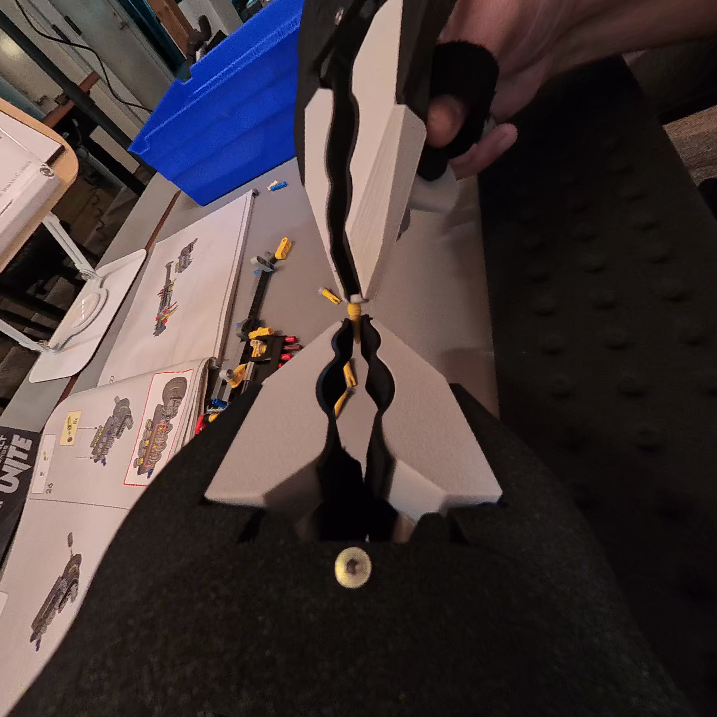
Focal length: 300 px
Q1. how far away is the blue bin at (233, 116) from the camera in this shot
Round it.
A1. approx. 36 centimetres

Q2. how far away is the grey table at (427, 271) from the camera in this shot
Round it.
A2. approx. 22 centimetres

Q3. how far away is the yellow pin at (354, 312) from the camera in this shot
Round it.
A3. approx. 13 centimetres

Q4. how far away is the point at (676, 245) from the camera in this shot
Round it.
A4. approx. 14 centimetres

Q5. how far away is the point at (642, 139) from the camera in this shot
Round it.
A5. approx. 17 centimetres

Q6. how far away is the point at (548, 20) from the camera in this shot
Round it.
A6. approx. 14 centimetres

